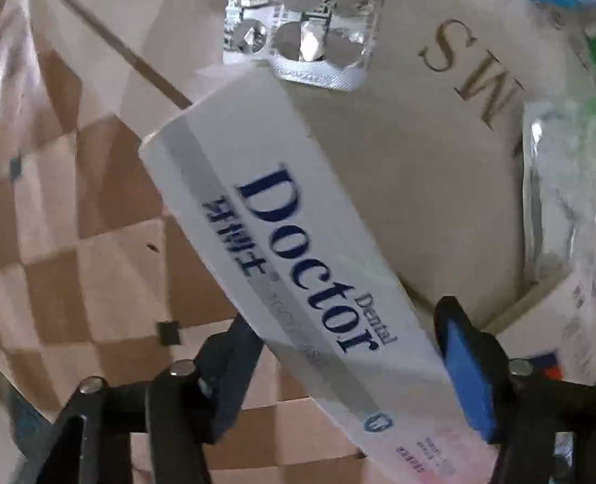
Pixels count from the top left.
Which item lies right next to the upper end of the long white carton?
A silver blister pack lies next to the upper end of the carton.
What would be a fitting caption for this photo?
A gripper reaches around a white Doctor Dental box lying among other packages on a checkered surface.
Camera distance of the checkered tablecloth at (74,225)? Round it. Say it as you would aloud.
Seventeen centimetres.
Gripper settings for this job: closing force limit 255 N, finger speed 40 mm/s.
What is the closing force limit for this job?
255 N
Given 30 centimetres, is the spot at pixel (360,162) nearer the camera than that?
Yes.
How far does the camera sit from the long white toothpaste box at (293,264)? Round it. Say it as you would aloud.
Eight centimetres.
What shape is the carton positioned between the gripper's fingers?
A long rectangular box
please estimate depth for the spot at pixel (350,176)
Round it. Say it as you would aloud.
Sixteen centimetres.
